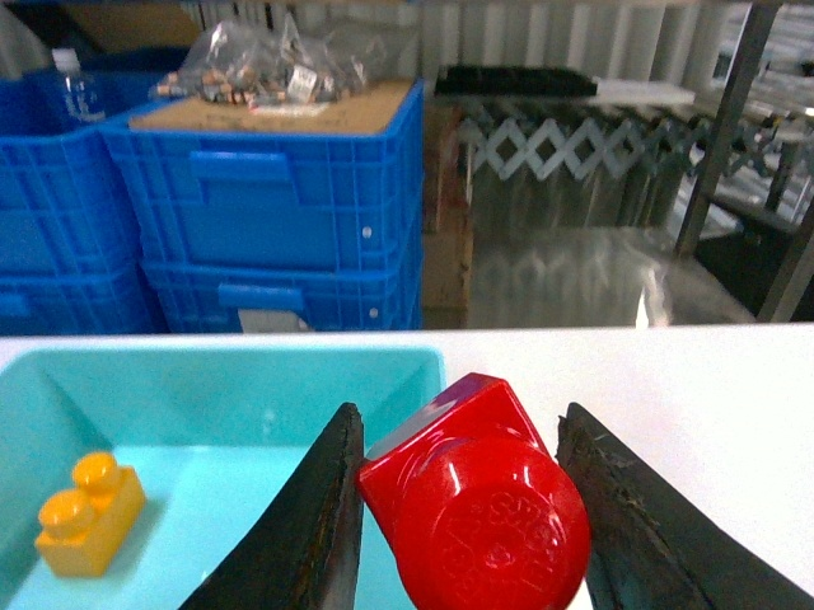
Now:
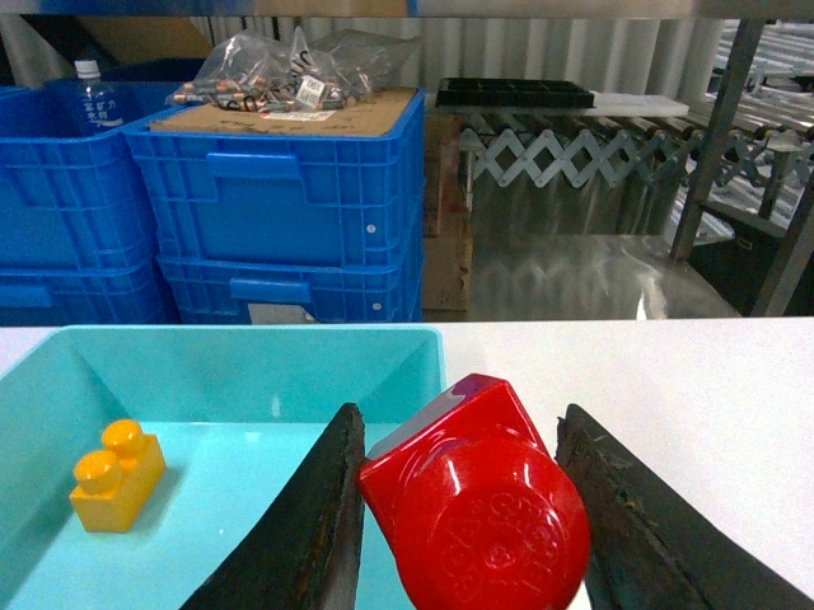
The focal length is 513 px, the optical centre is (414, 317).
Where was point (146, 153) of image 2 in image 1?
[126, 152]
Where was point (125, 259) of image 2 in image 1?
[106, 265]
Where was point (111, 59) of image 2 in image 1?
[94, 46]
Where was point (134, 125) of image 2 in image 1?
[114, 120]
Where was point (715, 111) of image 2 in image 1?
[724, 99]
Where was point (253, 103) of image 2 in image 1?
[241, 96]
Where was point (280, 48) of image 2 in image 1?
[270, 37]
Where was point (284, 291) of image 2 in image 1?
[275, 298]
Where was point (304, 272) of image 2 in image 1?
[296, 278]
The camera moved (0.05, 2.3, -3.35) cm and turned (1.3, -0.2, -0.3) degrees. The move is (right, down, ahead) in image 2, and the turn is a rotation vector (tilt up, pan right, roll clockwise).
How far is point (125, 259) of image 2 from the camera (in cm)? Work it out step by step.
Same point in image 1: (106, 265)
Lens distortion: small
With the camera's turn undone = (106, 265) rotated by (-1.3, 0.2, 0.3) degrees = (109, 275)
Disparity in x = 109 - 125 = -16 px
Pixels from centre = 109 - 414 = -305 px
Depth = (focal length · move right - pixels from centre · move ahead) / disparity = (513 · 0.05 - (-305) · (-3.35)) / (-16) = (25.65 - 1021.75) / (-16) = -996.1 / (-16) = 62.3 cm
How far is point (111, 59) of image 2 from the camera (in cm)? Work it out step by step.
Same point in image 1: (94, 46)
Lens distortion: small
With the camera's turn undone = (94, 46) rotated by (-1.3, 0.2, 0.3) degrees = (102, 60)
Disparity in x = 102 - 111 = -9 px, too small to triangulate
Depth ≈ 129.1 cm
